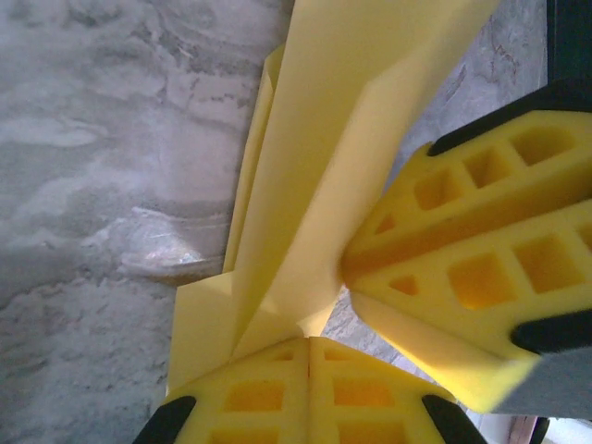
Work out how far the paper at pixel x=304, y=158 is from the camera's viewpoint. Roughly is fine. 7 centimetres
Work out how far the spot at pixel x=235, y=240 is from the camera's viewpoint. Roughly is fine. 7 centimetres
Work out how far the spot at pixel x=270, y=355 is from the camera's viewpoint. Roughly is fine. 8 centimetres
